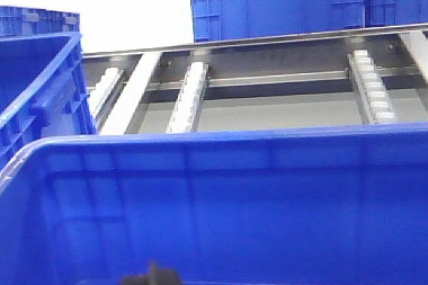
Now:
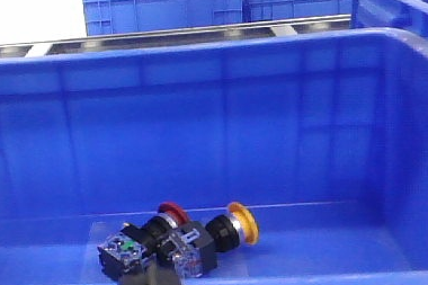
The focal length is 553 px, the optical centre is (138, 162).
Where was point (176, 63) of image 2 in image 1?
[309, 148]
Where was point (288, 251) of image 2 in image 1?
out of view
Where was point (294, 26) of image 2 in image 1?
[426, 33]
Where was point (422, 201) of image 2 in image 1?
out of view
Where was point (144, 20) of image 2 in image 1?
[255, 15]
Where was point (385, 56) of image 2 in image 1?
out of view
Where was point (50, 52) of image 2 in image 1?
[159, 62]
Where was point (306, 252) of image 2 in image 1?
out of view
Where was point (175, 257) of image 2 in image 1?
out of view
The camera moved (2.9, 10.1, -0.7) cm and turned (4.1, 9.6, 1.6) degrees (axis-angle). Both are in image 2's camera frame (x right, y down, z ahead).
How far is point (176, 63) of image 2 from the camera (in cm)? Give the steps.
In image 1: (309, 148)
Lens distortion: small
Without the rotation = (309, 148) rotated by (-4.1, -9.6, -1.6) degrees = (212, 184)
Disparity in y = 184 - 63 = 121 px
Pixels from centre = 184 - 162 = 22 px
Depth = (focal length * move down - pixels from centre * move ahead) / disparity = (553 * 10.1 - 22 * (-0.7)) / 121 = (5585.3 - (-15.4)) / 121 = 5600.7 / 121 = 46.3 cm
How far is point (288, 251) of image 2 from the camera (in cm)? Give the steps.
In image 1: out of view, so can't triangulate
Estimated depth: about 46.4 cm
